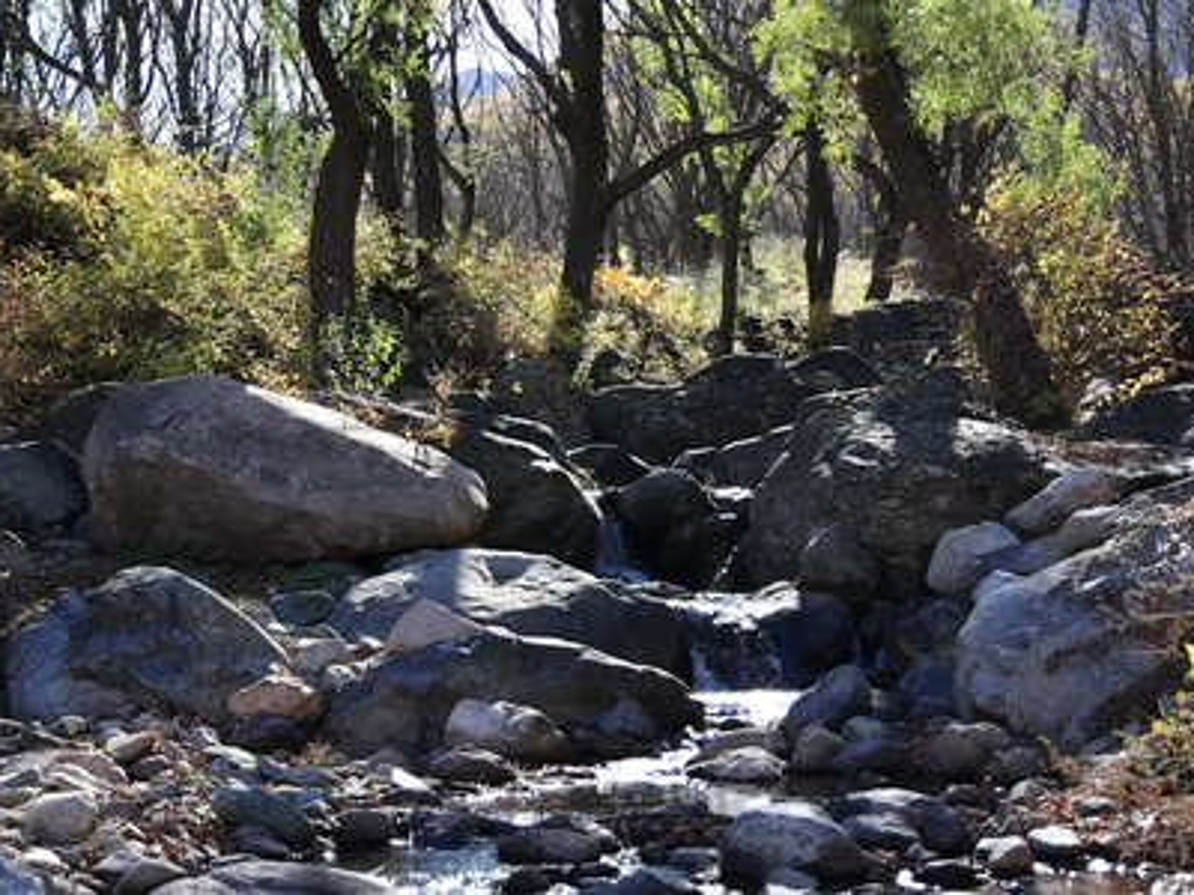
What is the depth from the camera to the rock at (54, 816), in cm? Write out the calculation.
Opposite edges: (20, 821), (98, 814)
Real size across the line of sight: about 28.1 cm
Apparent size = sqrt((98 - 20)^2 + (821 - 814)^2) = 78 px
Focal length: about 1730 px
Depth = focal length * real size / apparent size = 1730 * 28.1 / 78 = 623.2 cm
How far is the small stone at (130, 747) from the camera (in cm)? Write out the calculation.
Opposite edges: (104, 752), (158, 738)
Real size across the line of sight: about 24.1 cm
Apparent size = sqrt((158 - 104)^2 + (752 - 738)^2) = 56 px
Depth = focal length * real size / apparent size = 1730 * 24.1 / 56 = 744.5 cm
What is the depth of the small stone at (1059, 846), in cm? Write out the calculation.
Opposite edges: (1028, 843), (1085, 843)
Real size across the line of sight: about 20.7 cm
Apparent size = 1085 - 1028 = 57 px
Depth = focal length * real size / apparent size = 1730 * 20.7 / 57 = 628.3 cm
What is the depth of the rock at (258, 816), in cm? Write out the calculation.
Opposite edges: (213, 797), (317, 831)
Real size across the line of sight: about 41.5 cm
Apparent size = sqrt((317 - 213)^2 + (831 - 797)^2) = 109 px
Depth = focal length * real size / apparent size = 1730 * 41.5 / 109 = 658.7 cm
